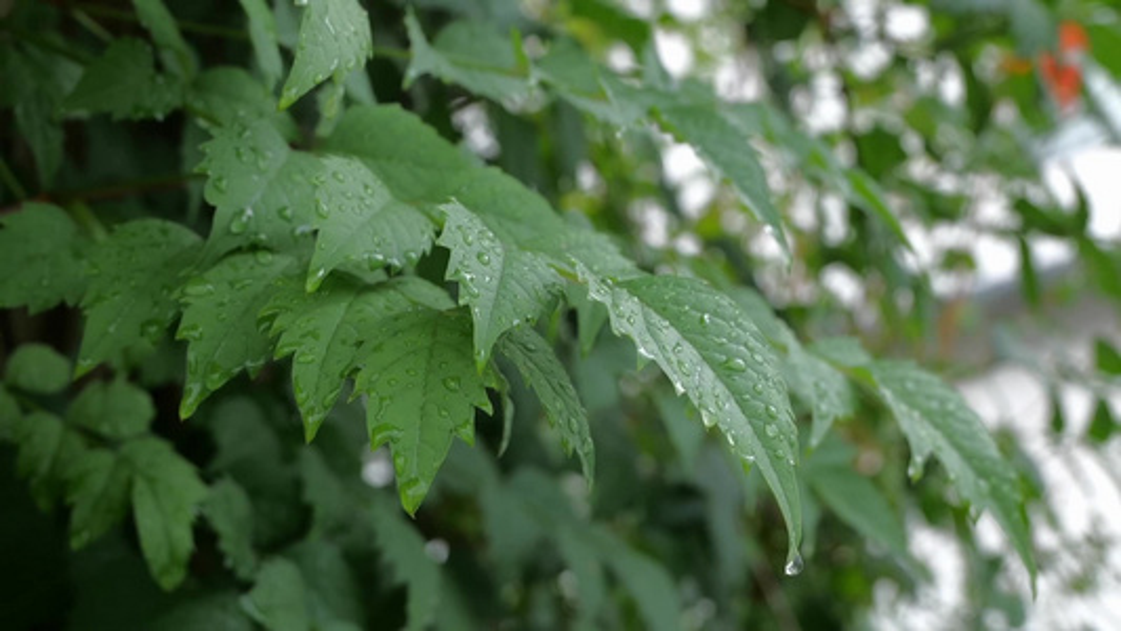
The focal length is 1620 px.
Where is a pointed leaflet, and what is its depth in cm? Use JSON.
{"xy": [714, 371], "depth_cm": 30.2}
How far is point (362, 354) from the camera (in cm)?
30.1
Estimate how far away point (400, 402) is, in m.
0.291
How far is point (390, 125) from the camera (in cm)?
37.7
